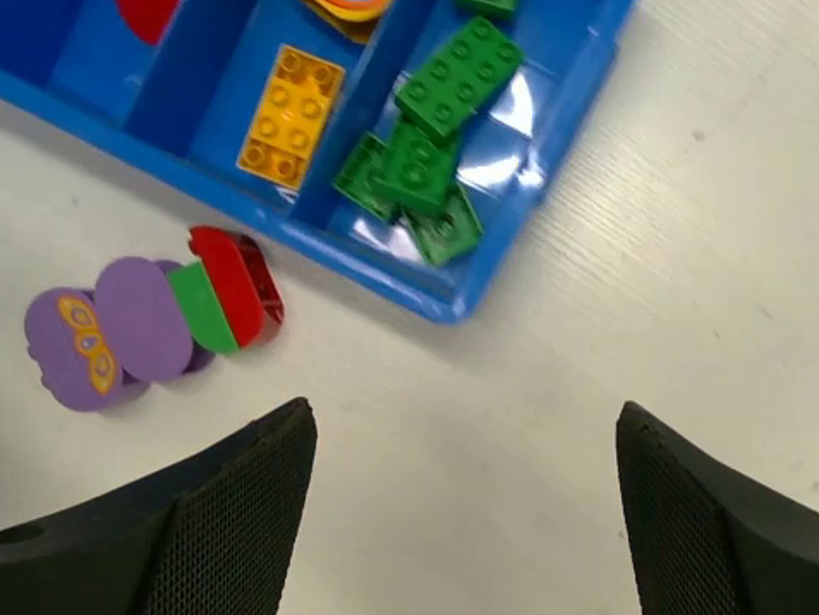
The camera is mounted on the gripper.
Is the purple oval lego @ column 150, row 339 to the left or right of the green brick @ column 478, row 60 in the image?

left

Quick check: is the yellow brick @ column 303, row 90 left or right of the hand in the frame?

left

If the gripper's fingertips can go 700mm, is the tray @ column 35, row 31 close enough to reach in a straight line? (Y/N)

Y

In the camera image, is the purple oval lego @ column 150, row 339 up or down from the yellow brick @ column 303, row 90?

down

In this photo, which way must the green brick @ column 478, row 60 travel vertically to reach the purple oval lego @ column 150, row 339: up or down?

down

